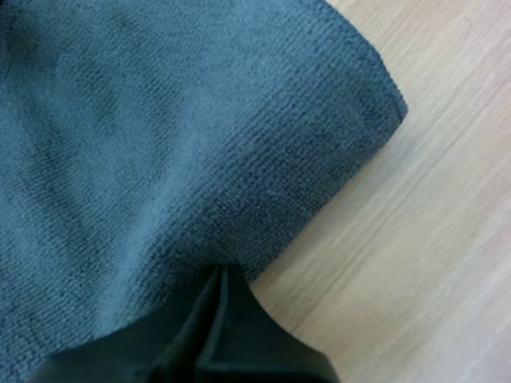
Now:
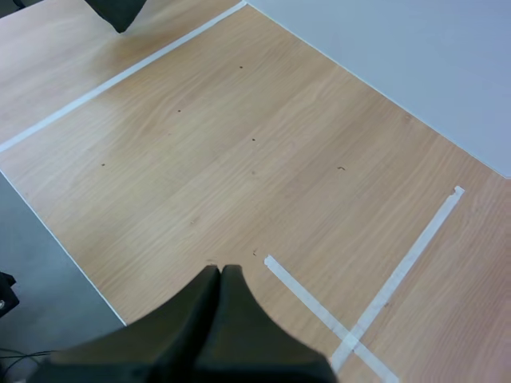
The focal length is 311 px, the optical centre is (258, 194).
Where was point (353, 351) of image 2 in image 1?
out of view
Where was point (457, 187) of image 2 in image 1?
out of view
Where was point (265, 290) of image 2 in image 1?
out of view
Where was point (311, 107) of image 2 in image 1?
out of view
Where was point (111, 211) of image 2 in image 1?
out of view
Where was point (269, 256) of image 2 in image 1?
out of view
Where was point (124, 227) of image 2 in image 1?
out of view
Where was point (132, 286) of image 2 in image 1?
out of view
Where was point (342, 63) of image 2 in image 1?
out of view
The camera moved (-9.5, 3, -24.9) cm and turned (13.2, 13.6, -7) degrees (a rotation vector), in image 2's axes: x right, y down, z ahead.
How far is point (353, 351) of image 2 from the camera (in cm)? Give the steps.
Same point in image 1: out of view, so can't triangulate
Estimated depth ~ 30.4 cm
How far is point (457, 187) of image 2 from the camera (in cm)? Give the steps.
Same point in image 1: out of view, so can't triangulate
Estimated depth ~ 39.4 cm
